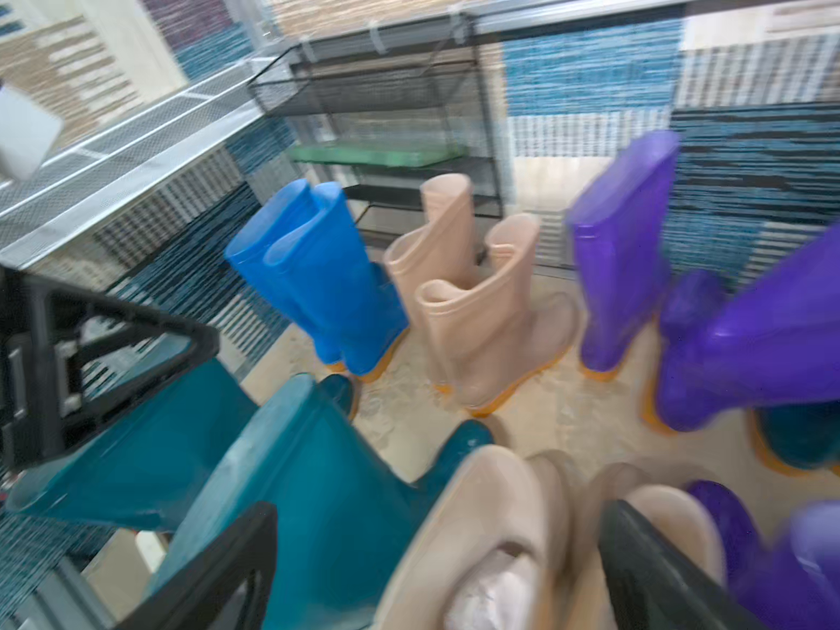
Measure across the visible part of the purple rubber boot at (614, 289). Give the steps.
True size ≈ 27.7 cm
Opposite edges: (608, 379), (624, 150)
Size in the image = √((624 − 608)² + (379 − 150)²) = 230 px
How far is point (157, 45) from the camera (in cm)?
52.7
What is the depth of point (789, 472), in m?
0.397
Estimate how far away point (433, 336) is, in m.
0.369
